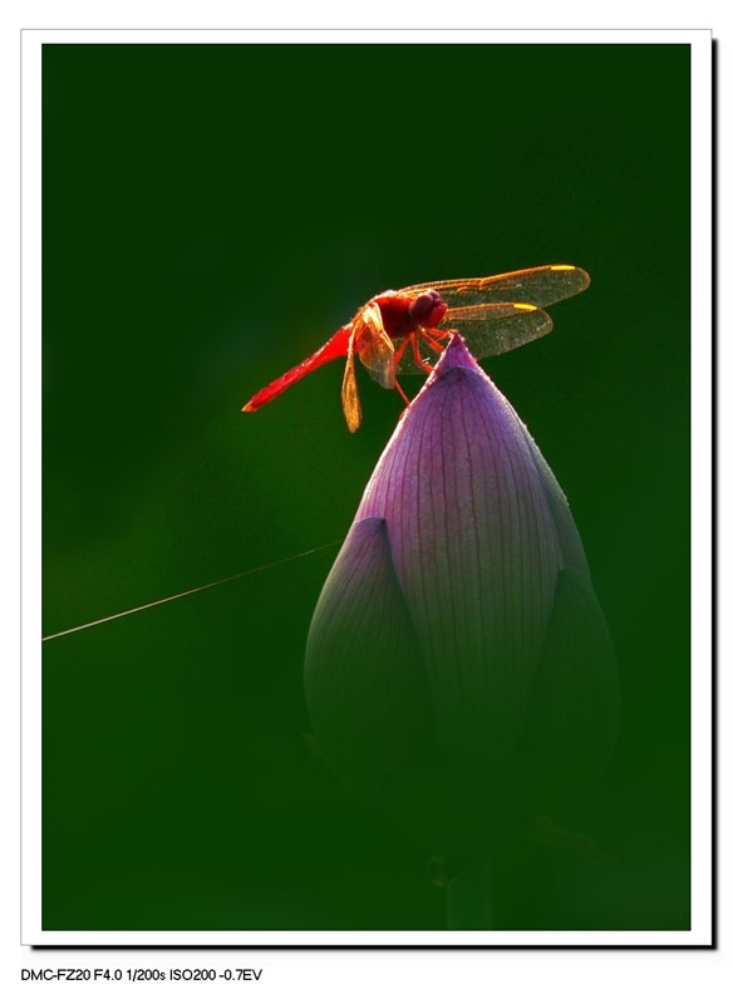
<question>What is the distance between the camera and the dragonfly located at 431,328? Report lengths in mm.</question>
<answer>roughly 371mm</answer>
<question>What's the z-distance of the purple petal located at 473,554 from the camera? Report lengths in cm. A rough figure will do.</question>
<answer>roughly 27cm</answer>
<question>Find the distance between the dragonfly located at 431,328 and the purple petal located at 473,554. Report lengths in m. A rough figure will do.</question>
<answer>roughly 0.11m</answer>
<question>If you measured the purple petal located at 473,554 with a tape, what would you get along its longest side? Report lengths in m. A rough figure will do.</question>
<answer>roughly 0.07m</answer>
